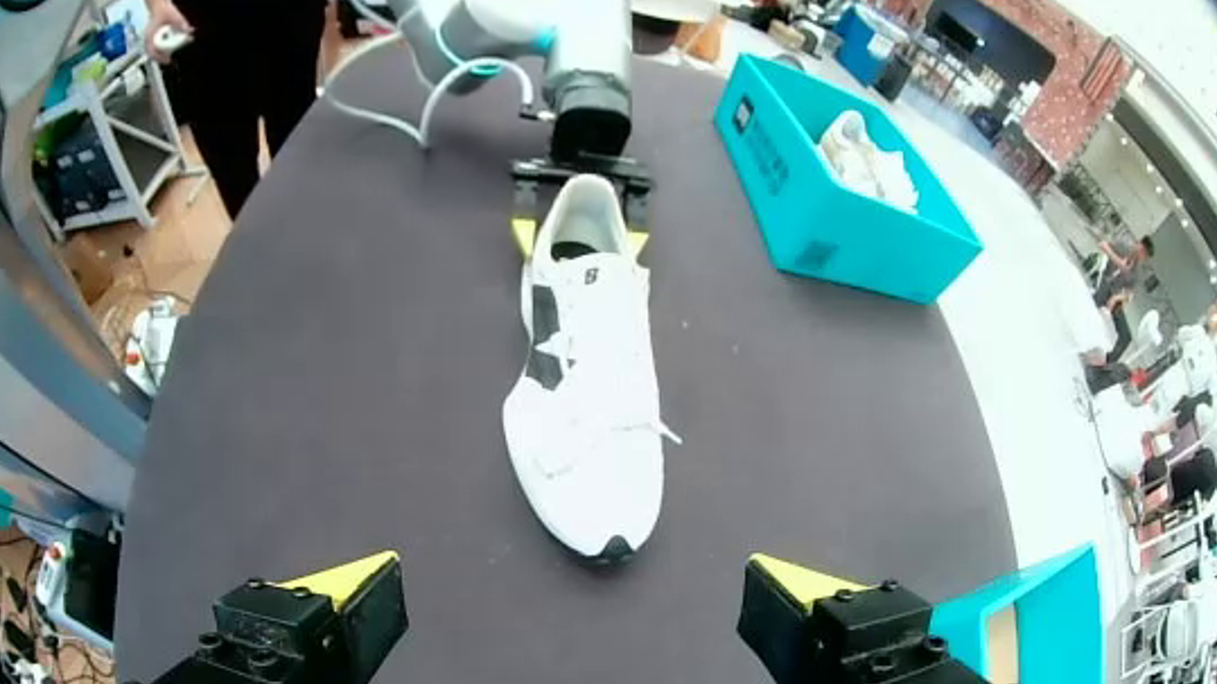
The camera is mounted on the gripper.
nearer the camera? the sneaker at 583,427 or the shoebox at 825,231
the sneaker
How wide is the sneaker at 583,427 where the fingers would close on it?
9.8 centimeters
